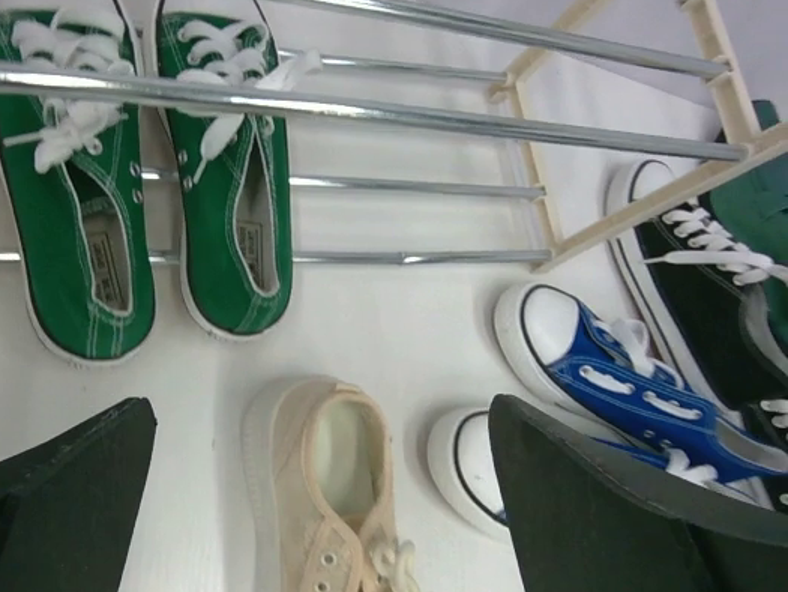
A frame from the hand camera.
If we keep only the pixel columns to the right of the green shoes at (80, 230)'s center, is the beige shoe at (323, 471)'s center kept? yes
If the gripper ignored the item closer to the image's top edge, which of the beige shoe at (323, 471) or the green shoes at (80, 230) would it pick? the beige shoe
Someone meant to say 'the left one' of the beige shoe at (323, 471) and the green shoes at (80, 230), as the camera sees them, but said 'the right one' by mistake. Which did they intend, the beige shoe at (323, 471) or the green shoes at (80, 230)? the green shoes
